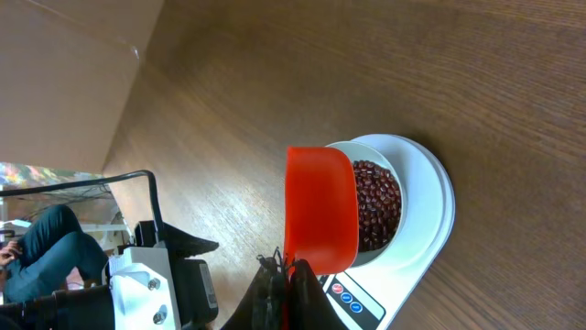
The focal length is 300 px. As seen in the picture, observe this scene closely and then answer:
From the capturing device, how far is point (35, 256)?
5.137 ft

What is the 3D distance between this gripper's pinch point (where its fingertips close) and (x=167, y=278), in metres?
0.13

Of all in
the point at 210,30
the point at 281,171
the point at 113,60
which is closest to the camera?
the point at 281,171

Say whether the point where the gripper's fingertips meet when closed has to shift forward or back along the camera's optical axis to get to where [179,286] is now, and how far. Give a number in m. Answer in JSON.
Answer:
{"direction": "forward", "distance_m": 0.092}

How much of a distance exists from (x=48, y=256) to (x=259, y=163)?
1516 mm

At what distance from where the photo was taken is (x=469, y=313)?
0.28 metres

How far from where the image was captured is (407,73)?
350mm

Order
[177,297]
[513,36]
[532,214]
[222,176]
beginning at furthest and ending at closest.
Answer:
[222,176] > [513,36] > [532,214] > [177,297]

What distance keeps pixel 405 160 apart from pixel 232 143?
33.0 centimetres

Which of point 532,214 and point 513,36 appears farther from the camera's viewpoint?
point 513,36

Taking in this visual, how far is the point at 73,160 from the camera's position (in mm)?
892

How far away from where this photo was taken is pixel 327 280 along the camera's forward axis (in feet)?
1.17

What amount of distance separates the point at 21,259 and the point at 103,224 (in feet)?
2.33

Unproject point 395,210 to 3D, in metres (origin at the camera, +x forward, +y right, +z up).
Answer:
(0.289, 0.102, -0.045)

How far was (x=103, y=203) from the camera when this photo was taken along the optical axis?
232.6cm

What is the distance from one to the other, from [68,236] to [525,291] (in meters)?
1.81

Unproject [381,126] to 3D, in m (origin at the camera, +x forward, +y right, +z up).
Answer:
(0.362, 0.111, 0.047)

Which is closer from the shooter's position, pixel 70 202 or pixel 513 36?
pixel 513 36

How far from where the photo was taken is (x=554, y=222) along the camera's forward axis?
0.25 metres

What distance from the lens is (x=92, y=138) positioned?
892 mm

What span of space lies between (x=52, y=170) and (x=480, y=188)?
1.09 metres

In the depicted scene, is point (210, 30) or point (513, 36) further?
point (210, 30)

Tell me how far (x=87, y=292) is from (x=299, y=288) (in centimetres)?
21.8

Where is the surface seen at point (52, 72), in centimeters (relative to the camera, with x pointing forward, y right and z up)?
(76.1, -61.5, 23.7)

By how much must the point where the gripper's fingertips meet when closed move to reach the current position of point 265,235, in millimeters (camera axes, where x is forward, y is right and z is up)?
(360, -37, -73)

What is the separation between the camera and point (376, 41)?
0.38m

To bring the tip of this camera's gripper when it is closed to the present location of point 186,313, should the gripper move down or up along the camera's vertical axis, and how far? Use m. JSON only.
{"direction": "down", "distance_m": 0.056}
